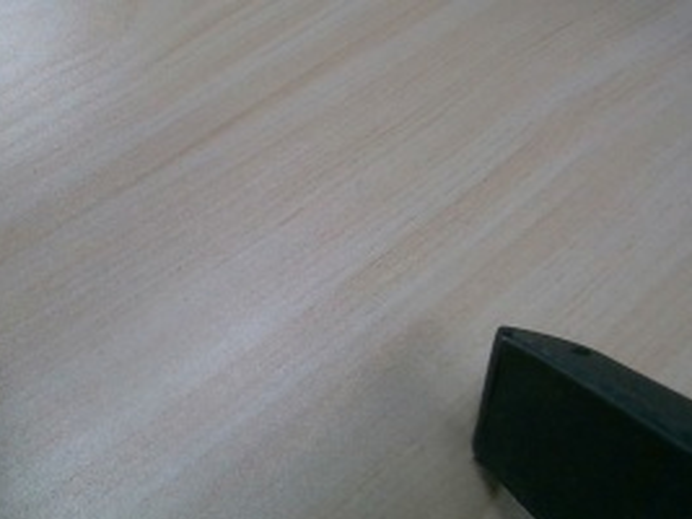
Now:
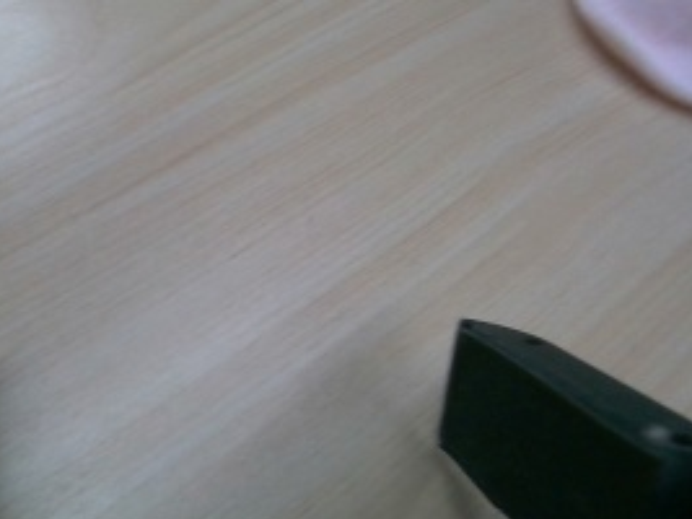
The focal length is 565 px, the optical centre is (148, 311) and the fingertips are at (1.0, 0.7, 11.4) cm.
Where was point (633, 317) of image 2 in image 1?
out of view
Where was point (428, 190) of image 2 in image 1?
[477, 151]
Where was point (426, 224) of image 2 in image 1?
[474, 186]
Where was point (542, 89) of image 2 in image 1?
[596, 39]
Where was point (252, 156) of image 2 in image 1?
[290, 126]
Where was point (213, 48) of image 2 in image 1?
[247, 16]
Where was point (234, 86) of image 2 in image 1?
[270, 55]
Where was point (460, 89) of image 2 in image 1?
[506, 44]
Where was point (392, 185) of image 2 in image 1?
[438, 148]
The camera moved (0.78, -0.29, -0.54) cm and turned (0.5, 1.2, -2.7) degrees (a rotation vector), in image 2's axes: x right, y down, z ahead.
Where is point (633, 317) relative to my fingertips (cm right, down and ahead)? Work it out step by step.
In image 1: out of view, so can't triangulate
Estimated depth ≈ 12.3 cm
Right of the camera = (x − centre x) × depth / focal length = (633 − 148) × 12.3 / 565 = 10.6 cm
Down from the camera = (y − centre y) × depth / focal length = (317 − 311) × 12.3 / 565 = 0.1 cm
Offset = (right, down, depth) − fingertips = (10.6, 0.1, 12.3) − (1.0, 0.7, 11.4) = (9.6, -0.6, 0.9) cm
Between the fingers? no
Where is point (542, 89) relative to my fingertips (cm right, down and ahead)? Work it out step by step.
In image 1: (596, 39)
Lens distortion: small
With the camera's turn undone = (596, 39) rotated by (-0.5, -1.2, 2.7) degrees = (587, 70)
Shift in x = 587 − 542 = 45 px
Pixels from centre = 587 − 148 = 439 px
Depth = (focal length × move right − pixels from centre × move ahead) / shift = (565 × 0.78 − 439 × (-0.54)) / 45 = (440.7 − (-237.06)) / 45 = 677.76 / 45 = 15.1 cm
Right of the camera ≈ 10.7 cm
Down from the camera ≈ -6.0 cm
Offset = (right, down, depth) − fingertips = (10.7, -6.0, 15.1) − (1.0, 0.7, 11.4) = (9.7, -6.7, 3.7) cm
Between the fingers? no
